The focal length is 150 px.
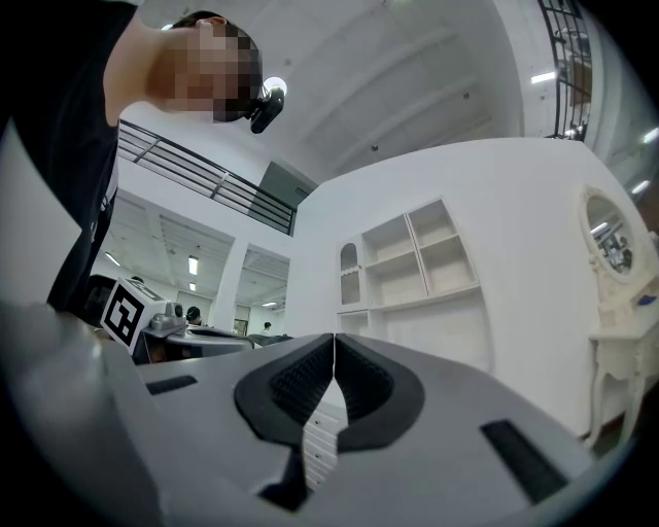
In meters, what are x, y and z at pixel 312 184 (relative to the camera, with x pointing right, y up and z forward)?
(-0.565, 2.226, 4.215)

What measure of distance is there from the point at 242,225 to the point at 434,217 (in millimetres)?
2469

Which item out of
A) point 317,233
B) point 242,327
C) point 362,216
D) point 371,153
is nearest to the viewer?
point 362,216

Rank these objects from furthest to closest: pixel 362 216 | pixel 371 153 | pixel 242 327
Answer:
pixel 242 327
pixel 371 153
pixel 362 216

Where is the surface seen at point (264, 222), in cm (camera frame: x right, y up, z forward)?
(-127.0, 72.4, 272.6)

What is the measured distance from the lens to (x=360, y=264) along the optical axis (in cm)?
115.8

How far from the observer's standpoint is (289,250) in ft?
8.973

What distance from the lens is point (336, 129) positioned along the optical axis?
3.475 meters

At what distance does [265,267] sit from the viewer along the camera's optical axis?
3.408 m

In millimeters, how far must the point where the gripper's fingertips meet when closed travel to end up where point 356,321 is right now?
1265

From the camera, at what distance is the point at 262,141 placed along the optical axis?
3312 mm

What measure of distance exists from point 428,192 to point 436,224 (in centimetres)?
34.9

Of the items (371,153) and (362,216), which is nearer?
(362,216)

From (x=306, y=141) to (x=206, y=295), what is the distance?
22.384 feet

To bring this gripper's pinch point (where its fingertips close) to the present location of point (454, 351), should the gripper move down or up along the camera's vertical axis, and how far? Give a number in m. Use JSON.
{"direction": "down", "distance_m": 0.498}

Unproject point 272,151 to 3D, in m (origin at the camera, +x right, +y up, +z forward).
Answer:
(-1.627, 2.996, 3.573)

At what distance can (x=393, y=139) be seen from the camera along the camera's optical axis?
3534 millimetres

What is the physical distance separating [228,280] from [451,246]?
2364mm

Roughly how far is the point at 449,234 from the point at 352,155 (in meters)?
4.353

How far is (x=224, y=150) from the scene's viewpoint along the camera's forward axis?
8.488ft

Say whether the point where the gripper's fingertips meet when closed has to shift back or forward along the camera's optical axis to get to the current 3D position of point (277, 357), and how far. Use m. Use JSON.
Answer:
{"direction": "back", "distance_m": 0.036}

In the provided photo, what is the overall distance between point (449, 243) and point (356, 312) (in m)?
0.751

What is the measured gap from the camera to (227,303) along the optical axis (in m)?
1.725

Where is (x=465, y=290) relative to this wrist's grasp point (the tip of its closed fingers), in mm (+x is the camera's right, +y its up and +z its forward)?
(687, -96, 533)

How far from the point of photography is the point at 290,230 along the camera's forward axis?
307.2 cm

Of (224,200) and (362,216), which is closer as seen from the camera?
(362,216)

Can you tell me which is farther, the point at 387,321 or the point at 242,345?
the point at 387,321
